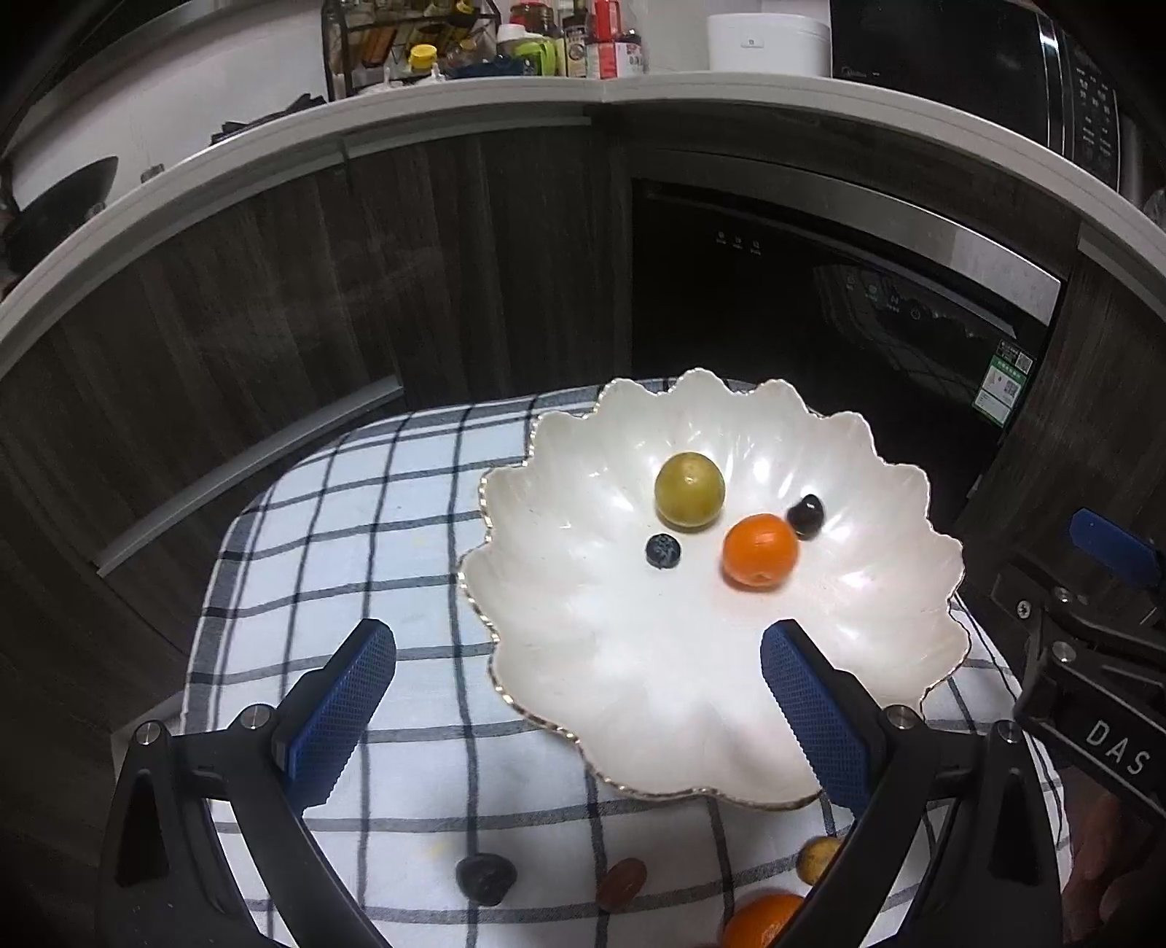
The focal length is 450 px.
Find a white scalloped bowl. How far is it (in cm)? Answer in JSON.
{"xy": [729, 701], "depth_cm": 21.5}
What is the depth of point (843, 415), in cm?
27.8
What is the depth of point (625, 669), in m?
0.234
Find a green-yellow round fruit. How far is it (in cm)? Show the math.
Position in the image: (689, 489)
Endpoints: (689, 451), (689, 532)
Span in pixels = 532 - 451 = 81 px
Real span ≈ 5.3 cm
Distance from the camera = focal length * real span / span in pixels = 450 * 5.3 / 81 = 29.4 cm
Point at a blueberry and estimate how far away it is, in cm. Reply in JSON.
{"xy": [664, 549], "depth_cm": 27.4}
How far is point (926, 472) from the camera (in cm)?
41.9
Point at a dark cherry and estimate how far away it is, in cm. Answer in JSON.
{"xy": [806, 515], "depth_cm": 27.8}
